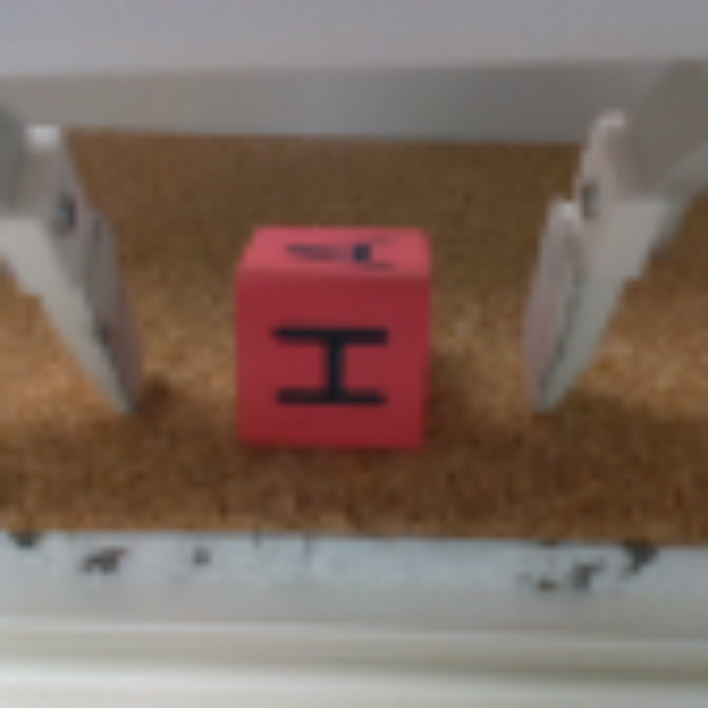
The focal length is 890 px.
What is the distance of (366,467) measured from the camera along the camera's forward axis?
0.16 meters

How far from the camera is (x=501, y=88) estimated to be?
0.42m

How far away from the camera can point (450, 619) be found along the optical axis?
0.456 ft

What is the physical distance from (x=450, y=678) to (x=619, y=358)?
9.9cm

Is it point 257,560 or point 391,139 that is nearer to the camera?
point 257,560

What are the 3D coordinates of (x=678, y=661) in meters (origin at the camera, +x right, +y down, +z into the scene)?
(0.047, 0.046, 0.133)

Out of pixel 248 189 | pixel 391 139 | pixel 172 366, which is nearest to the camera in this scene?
pixel 172 366

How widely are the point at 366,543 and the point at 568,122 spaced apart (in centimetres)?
32.8

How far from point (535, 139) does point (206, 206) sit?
0.629ft

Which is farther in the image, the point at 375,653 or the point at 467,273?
the point at 467,273

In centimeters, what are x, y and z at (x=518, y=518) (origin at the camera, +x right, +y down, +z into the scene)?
(2.6, 2.7, 14.6)

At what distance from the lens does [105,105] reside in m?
0.41

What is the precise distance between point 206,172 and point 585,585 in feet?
0.80

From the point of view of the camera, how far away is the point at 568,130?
424mm

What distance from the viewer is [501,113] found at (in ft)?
1.39

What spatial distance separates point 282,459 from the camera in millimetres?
160

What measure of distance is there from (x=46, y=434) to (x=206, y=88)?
0.925ft

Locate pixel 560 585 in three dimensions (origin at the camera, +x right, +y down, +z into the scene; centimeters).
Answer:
(3.2, 3.8, 14.6)

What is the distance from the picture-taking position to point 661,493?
0.504 ft

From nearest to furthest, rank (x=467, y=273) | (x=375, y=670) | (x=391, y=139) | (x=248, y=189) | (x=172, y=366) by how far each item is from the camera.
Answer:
(x=375, y=670) → (x=172, y=366) → (x=467, y=273) → (x=248, y=189) → (x=391, y=139)

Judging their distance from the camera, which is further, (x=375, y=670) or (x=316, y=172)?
(x=316, y=172)

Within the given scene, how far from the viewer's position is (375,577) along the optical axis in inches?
5.72

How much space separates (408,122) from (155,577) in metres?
0.32
